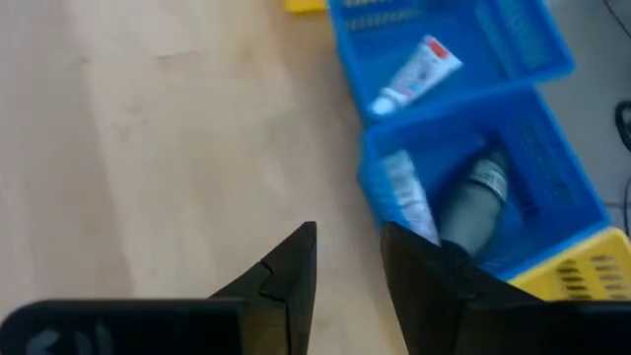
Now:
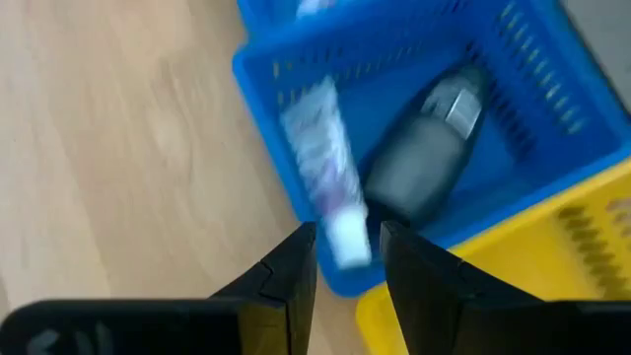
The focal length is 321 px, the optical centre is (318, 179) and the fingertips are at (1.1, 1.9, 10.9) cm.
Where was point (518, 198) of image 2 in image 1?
[533, 255]
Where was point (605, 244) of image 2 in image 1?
[591, 295]
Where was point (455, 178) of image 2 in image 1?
[495, 233]
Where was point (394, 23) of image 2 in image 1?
[457, 116]
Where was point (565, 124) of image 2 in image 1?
[563, 200]
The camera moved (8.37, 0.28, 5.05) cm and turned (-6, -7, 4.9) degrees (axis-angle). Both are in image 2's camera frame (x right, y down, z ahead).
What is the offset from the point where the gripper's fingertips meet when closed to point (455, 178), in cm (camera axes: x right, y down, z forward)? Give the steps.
Match in image 1: (495, 233)
Lens distortion: small
Without the rotation = (495, 233) rotated by (6, 7, -4.9) degrees = (551, 184)
Parallax in x = 551 - 455 = 96 px
Pixels from centre = 551 - 318 = 233 px
Depth = (focal length * move right - pixels from centre * move ahead) / parallax = (321 * 8.37 - 233 * 5.05) / 96 = (2686.77 - 1176.65) / 96 = 1510.12 / 96 = 15.7 cm
Right of the camera = (x - centre x) * depth / focal length = (455 - 318) * 15.7 / 321 = 6.7 cm
Down from the camera = (y - centre y) * depth / focal length = (178 - 179) * 15.7 / 321 = 0.0 cm
Offset = (right, down, depth) - fingertips = (6.7, 0.0, 15.7) - (1.1, 1.9, 10.9) = (5.6, -1.9, 4.8) cm
Would the fingertips close on that exact spot? no
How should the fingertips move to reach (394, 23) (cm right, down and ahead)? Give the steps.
Match in image 1: (457, 116)
Lens distortion: small
Without the rotation = (457, 116) rotated by (6, 7, -4.9) degrees = (503, 60)
Parallax in x = 503 - 394 = 109 px
Pixels from centre = 503 - 318 = 185 px
Depth = (focal length * move right - pixels from centre * move ahead) / parallax = (321 * 8.37 - 185 * 5.05) / 109 = (2686.77 - 934.25) / 109 = 1752.52 / 109 = 16.1 cm
Right of the camera = (x - centre x) * depth / focal length = (394 - 318) * 16.1 / 321 = 3.8 cm
Down from the camera = (y - centre y) * depth / focal length = (23 - 179) * 16.1 / 321 = -7.8 cm
Offset = (right, down, depth) - fingertips = (3.8, -7.8, 16.1) - (1.1, 1.9, 10.9) = (2.7, -9.7, 5.2) cm
Would the fingertips close on that exact spot? no
